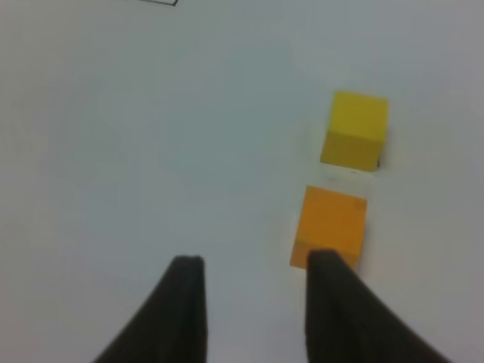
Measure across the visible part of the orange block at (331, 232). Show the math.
Physical span ≈ 4.1 cm
Endpoints: (298, 225), (363, 240)
Apparent span = √((363 - 298)² + (240 - 225)²) = 67 px
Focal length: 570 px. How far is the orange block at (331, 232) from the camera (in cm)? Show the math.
Depth = focal length · physical span / apparent span = 570 · 4.1 / 67 = 34.9 cm
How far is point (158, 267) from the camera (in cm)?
37.8
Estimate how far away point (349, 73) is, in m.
0.498
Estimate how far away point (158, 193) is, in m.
0.416
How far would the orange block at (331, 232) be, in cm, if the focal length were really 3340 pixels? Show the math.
Depth = focal length · physical span / apparent span = 3340 · 4.1 / 67 = 204.4 cm
